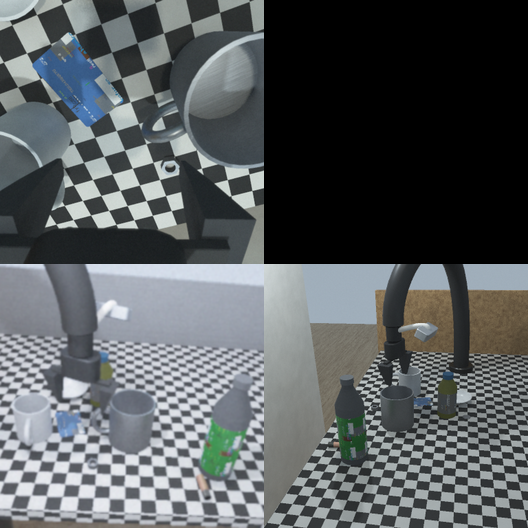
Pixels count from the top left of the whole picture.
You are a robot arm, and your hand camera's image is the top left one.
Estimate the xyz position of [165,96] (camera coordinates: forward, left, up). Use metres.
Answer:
(0.243, -0.036, 0.038)

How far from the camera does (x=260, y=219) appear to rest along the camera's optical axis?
2.089 ft

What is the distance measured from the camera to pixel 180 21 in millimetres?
212

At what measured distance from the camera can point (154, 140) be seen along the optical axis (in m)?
0.176

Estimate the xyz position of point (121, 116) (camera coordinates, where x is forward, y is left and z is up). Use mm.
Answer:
(255, 11, 18)

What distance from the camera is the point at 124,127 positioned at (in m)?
0.261

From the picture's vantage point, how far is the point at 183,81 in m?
0.162

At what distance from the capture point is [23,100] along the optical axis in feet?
0.834

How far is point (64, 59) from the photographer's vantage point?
0.763 ft

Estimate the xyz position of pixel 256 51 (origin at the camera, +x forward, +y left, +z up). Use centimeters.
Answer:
(20.5, -11.6, 7.4)

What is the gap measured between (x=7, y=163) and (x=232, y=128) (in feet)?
0.772

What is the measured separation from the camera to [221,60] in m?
0.220

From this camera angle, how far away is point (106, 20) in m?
0.216
